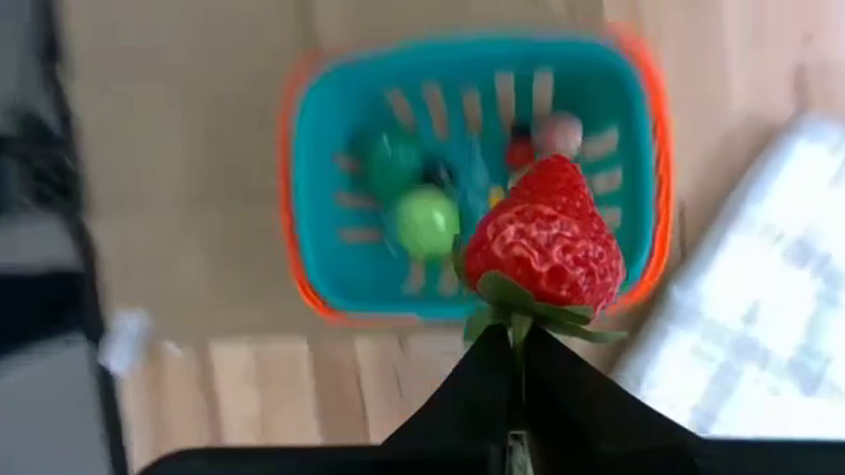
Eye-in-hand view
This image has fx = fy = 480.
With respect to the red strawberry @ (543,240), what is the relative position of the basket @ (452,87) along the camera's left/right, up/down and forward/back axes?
1.2 inches to the left, 4.6 inches up and 9.1 inches forward.
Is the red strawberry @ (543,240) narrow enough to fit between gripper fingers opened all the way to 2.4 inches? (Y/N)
Y.
